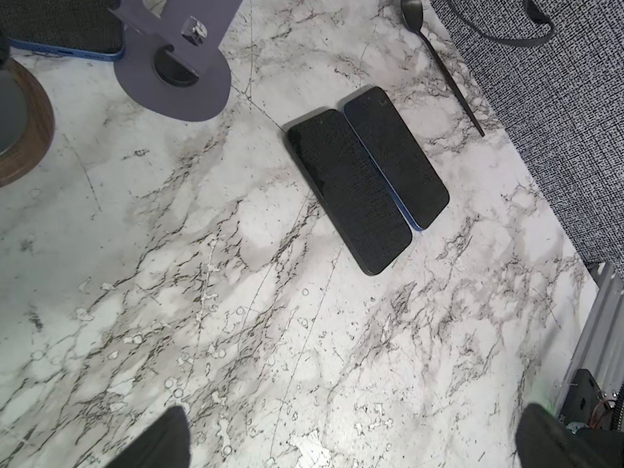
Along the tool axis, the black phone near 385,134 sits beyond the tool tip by 31.4 cm.
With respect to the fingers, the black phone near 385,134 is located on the right.
